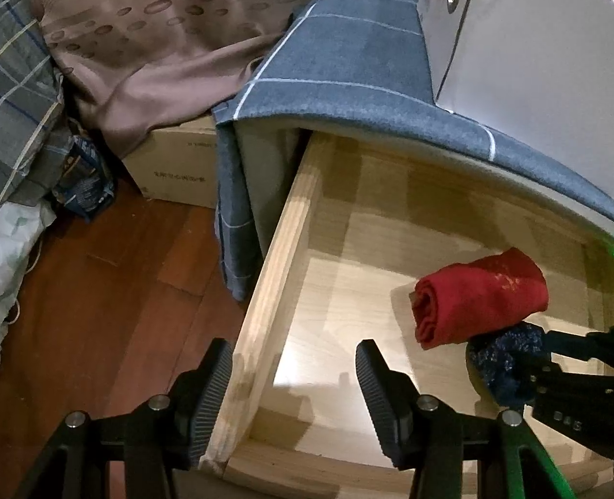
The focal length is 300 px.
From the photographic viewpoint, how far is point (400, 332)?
23.1 centimetres

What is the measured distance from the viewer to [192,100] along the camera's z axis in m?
0.449

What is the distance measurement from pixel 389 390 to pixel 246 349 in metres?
0.092

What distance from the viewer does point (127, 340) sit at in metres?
0.534

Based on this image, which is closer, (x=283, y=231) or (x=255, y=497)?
(x=255, y=497)

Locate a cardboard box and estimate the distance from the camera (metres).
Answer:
(171,157), 0.516 metres

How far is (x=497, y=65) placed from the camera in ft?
0.350

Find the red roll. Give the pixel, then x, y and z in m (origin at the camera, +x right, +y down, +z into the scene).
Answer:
(481, 298), at (0.133, 0.035, 0.196)

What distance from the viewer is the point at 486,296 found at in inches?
7.74

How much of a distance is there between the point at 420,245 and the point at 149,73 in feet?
1.898

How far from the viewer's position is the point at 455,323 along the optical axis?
0.647ft

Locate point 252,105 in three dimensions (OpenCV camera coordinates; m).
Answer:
(-0.027, -0.073, 0.137)

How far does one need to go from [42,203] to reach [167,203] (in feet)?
1.178

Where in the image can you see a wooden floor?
(104, 279)

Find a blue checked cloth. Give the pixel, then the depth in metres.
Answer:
(345, 51), 0.167 metres

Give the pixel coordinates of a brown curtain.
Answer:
[142, 2]

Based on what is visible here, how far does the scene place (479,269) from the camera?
21.2 centimetres

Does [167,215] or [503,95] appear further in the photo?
[167,215]

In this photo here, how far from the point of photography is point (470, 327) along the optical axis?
19.9 centimetres

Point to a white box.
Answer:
(540, 26)

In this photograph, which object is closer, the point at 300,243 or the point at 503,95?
the point at 503,95

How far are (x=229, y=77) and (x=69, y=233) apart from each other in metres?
0.609

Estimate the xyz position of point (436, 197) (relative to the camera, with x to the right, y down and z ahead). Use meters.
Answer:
(0.135, -0.055, 0.289)
